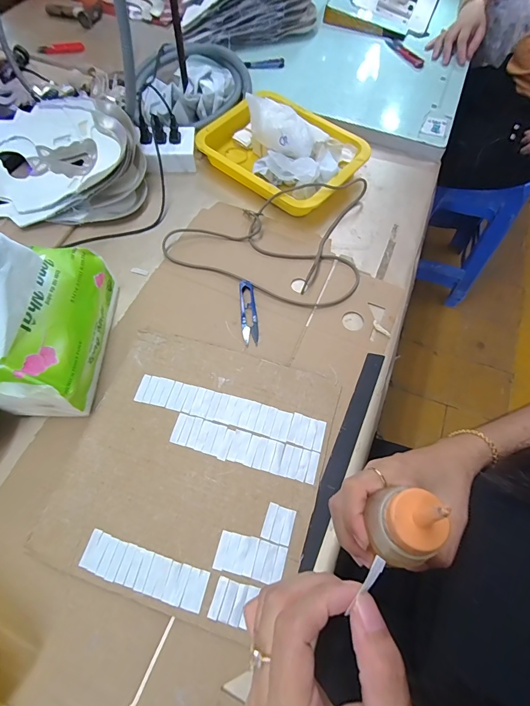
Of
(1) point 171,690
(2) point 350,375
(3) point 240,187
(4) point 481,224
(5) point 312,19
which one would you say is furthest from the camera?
(4) point 481,224

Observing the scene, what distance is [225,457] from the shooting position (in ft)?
1.376

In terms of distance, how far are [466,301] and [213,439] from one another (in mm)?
1255

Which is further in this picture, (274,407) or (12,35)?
(12,35)

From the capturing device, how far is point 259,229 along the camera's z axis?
55.7 centimetres

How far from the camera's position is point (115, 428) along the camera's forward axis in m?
0.435

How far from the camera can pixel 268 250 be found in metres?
0.553

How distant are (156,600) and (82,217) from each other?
534 mm

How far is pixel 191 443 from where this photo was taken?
42.7cm

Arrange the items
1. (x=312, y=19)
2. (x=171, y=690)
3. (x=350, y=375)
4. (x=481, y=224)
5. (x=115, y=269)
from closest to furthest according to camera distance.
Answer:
(x=171, y=690) < (x=350, y=375) < (x=115, y=269) < (x=312, y=19) < (x=481, y=224)

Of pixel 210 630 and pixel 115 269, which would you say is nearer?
pixel 210 630

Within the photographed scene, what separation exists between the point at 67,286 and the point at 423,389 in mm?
1130

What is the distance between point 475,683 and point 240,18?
983mm

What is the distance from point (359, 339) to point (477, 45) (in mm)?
719

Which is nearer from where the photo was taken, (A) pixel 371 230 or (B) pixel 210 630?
(B) pixel 210 630

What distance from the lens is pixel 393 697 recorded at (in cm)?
14.8

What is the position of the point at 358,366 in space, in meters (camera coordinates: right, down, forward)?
(0.123, 0.018, 0.475)

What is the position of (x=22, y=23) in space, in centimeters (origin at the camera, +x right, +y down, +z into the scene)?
(-56.2, -76.5, 83.5)

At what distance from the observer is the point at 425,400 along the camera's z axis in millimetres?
1207

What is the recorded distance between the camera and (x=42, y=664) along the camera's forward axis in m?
0.342

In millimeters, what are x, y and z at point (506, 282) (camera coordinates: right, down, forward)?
(938, -274, 1400)

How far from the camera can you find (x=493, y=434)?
0.329 m

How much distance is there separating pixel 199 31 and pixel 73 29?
1.065 feet
